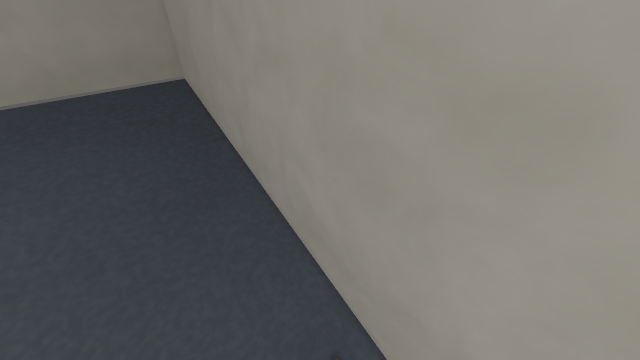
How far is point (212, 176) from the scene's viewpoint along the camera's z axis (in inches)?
75.12

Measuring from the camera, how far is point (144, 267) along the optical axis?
1424mm

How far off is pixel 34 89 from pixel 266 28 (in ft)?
7.897

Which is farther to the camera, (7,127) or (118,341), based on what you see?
(7,127)

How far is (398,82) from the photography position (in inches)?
24.78

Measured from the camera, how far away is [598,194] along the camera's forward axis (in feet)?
1.354

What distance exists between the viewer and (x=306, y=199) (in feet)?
4.454

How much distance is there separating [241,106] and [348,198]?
1.027 meters

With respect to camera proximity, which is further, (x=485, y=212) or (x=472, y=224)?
(x=472, y=224)

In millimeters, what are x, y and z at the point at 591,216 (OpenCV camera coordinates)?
(476, 64, 431)

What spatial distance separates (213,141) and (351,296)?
167.2 centimetres

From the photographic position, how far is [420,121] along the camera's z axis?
0.622m

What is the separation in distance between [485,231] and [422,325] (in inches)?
22.16

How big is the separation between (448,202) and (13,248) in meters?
2.207

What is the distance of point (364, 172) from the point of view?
87.4 cm

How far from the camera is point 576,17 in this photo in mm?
359

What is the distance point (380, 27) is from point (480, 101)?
0.303m

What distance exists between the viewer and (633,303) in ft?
1.413

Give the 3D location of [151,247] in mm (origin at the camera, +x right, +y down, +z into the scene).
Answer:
(-1029, 412, 1500)

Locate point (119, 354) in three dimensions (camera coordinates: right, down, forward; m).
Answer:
(-0.954, 0.830, 1.168)

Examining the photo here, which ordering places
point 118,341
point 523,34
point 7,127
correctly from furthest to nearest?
point 7,127 → point 118,341 → point 523,34

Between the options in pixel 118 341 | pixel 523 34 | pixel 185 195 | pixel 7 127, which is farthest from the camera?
pixel 7 127

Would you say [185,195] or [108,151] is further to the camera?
[108,151]
